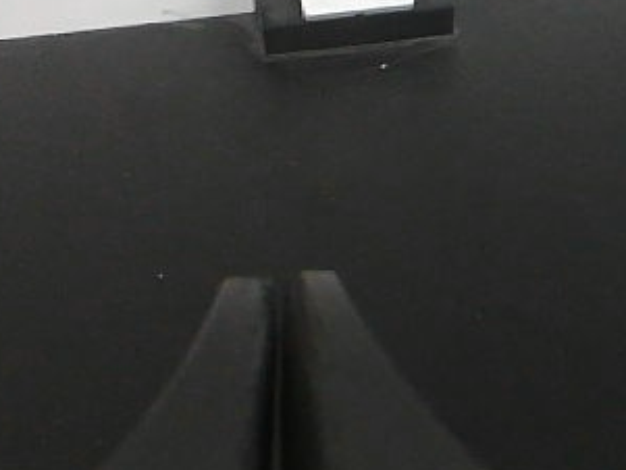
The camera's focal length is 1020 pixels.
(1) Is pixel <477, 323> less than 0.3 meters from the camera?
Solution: Nope.
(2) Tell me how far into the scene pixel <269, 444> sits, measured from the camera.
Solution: Approximately 9.1 centimeters.
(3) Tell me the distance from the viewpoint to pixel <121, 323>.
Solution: Approximately 51.5 centimeters.
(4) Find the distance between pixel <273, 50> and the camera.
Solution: Approximately 75.8 centimeters.
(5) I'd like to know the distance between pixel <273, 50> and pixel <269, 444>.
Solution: Approximately 68.5 centimeters.
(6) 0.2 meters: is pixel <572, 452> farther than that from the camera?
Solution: Yep.
